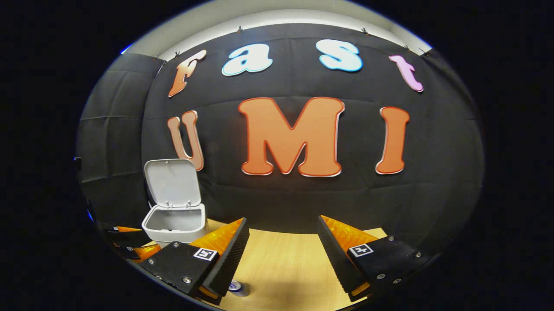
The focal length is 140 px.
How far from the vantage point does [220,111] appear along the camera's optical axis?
47.5 cm

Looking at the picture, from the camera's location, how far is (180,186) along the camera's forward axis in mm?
379

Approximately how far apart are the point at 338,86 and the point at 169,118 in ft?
2.659

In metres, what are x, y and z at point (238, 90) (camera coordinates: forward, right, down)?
(0.447, -0.150, -0.294)

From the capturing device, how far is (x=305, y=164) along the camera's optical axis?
0.443m

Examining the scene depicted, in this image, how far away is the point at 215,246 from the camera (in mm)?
79

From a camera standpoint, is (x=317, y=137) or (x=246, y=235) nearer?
(x=246, y=235)

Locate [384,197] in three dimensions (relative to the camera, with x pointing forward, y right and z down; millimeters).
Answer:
(429, 440, 179)

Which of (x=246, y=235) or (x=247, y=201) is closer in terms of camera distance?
(x=246, y=235)

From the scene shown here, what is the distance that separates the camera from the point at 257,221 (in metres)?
0.543

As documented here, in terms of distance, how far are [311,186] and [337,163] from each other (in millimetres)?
127

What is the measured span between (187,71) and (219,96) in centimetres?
38.3

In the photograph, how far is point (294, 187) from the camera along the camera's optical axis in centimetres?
47.5

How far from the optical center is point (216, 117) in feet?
1.583

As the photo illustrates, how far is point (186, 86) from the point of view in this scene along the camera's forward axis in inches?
19.79

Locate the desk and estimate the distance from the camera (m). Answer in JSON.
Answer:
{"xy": [285, 259], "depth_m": 0.410}

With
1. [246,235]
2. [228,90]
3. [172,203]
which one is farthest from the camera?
[228,90]

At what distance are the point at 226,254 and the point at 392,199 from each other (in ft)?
2.133
